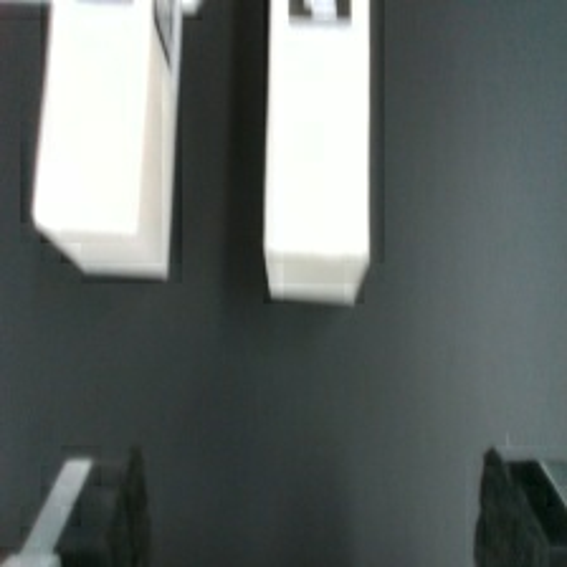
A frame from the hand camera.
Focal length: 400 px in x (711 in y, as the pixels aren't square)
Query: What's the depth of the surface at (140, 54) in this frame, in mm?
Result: It's about 123 mm away.
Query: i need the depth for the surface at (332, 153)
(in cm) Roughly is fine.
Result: Maybe 12 cm.
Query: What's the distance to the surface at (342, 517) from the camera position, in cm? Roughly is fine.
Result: Depth: 13 cm.
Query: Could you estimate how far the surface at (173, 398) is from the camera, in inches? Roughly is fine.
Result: Roughly 5 in.
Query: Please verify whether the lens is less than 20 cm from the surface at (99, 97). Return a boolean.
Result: true
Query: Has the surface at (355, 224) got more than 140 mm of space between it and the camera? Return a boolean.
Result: false
